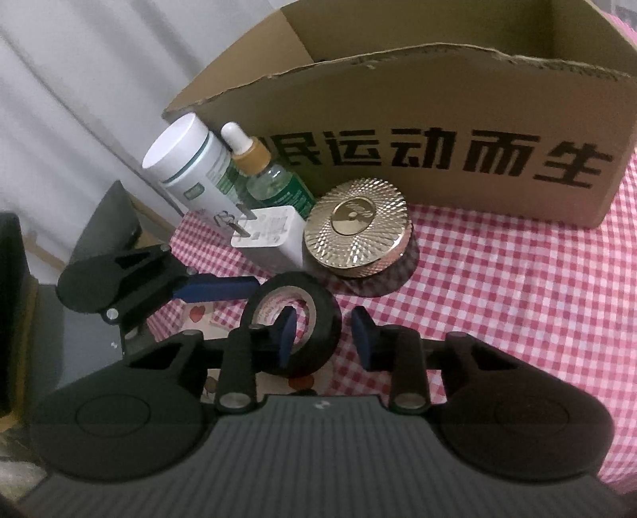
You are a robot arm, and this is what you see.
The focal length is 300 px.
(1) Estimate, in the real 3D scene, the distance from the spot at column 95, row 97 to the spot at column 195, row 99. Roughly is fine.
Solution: 33 inches
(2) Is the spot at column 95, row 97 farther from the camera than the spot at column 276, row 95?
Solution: yes
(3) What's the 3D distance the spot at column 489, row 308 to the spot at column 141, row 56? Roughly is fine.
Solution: 46 inches
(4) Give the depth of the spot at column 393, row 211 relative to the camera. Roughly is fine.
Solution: 6 inches
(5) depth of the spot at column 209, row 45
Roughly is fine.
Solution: 36 inches
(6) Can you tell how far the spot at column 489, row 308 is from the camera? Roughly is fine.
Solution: 6 inches
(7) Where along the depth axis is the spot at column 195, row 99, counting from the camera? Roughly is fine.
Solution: 9 inches
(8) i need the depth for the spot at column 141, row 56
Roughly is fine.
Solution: 29 inches
